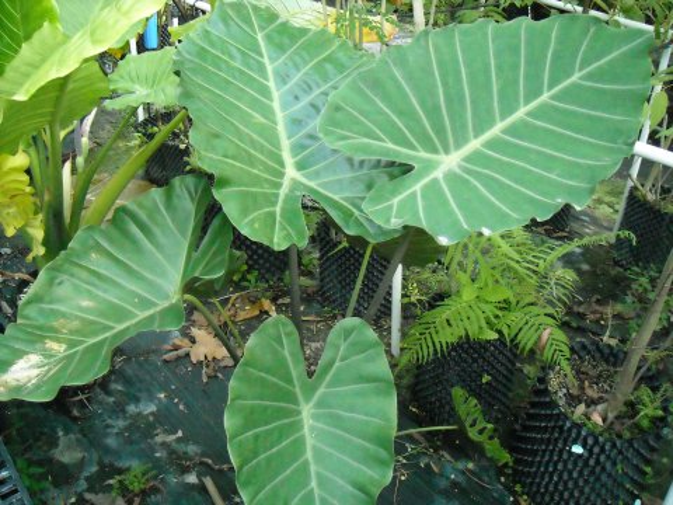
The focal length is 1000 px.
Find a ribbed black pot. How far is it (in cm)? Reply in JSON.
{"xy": [470, 376], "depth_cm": 230.4}
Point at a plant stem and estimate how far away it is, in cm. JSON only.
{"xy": [91, 173], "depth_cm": 233.2}
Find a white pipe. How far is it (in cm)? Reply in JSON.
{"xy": [396, 313], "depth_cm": 236.3}
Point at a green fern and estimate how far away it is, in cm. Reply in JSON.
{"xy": [502, 296], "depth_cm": 219.6}
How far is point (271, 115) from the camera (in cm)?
193.2
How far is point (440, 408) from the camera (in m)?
2.336
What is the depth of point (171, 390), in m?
2.412
